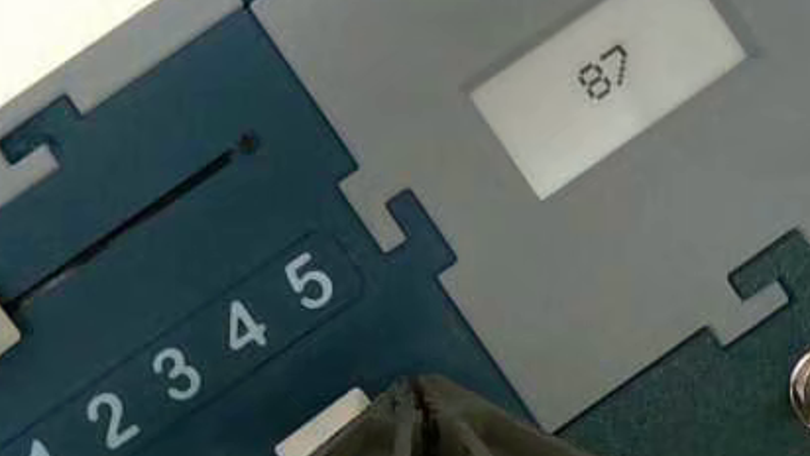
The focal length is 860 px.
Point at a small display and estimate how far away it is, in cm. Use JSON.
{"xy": [598, 83], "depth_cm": 16.1}
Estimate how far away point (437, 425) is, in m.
0.120
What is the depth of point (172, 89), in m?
0.159
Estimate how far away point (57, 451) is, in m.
0.158
